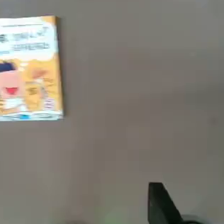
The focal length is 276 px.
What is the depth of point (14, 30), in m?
0.606
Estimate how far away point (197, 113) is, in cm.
66.8
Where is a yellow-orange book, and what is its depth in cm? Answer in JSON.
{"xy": [19, 69], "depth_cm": 62.7}
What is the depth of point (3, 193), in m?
0.733
